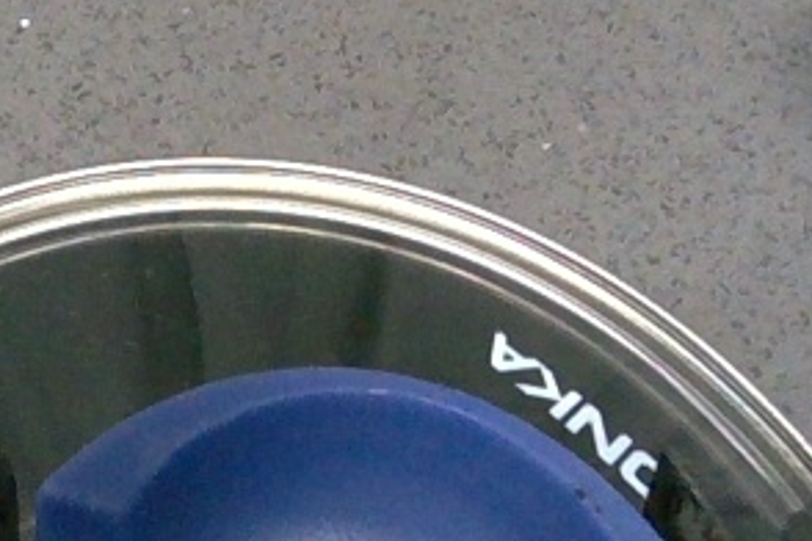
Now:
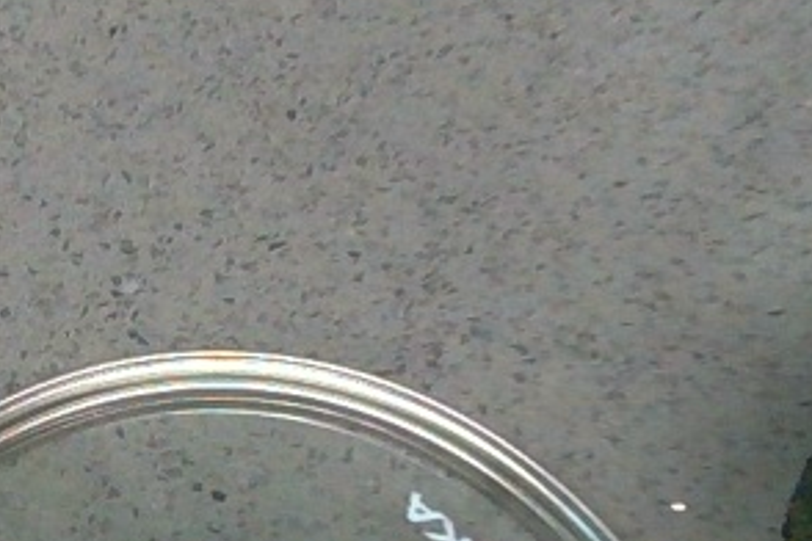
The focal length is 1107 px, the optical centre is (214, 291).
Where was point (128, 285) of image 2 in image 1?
out of view
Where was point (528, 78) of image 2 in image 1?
out of view
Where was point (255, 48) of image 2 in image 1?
out of view
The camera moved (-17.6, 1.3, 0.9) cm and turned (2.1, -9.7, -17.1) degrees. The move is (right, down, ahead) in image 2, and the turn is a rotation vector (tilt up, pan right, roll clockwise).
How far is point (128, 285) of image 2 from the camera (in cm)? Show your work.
Same point in image 1: out of view, so can't triangulate
Depth by eye ~ 23.0 cm
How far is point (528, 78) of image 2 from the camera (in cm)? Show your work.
Same point in image 1: out of view, so can't triangulate
Depth by eye ~ 27.8 cm
